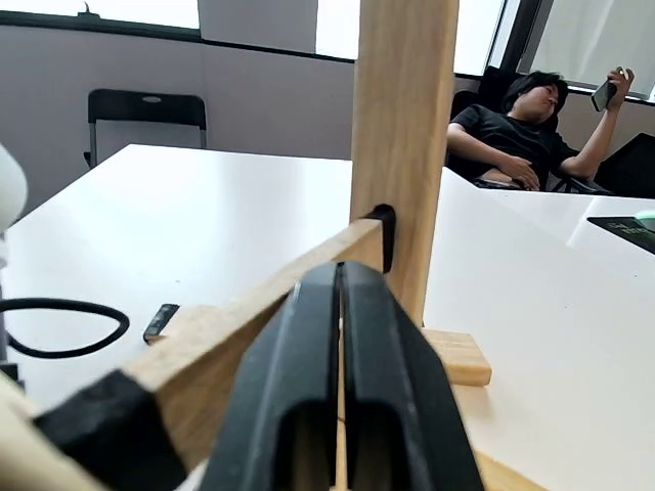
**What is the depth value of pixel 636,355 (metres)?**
0.276 metres

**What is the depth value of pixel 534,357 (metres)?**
0.259 metres

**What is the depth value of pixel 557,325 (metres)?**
0.299 metres

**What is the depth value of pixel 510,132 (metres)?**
1.213 metres

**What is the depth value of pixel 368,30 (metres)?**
0.132 metres

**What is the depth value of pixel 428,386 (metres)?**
0.061 metres

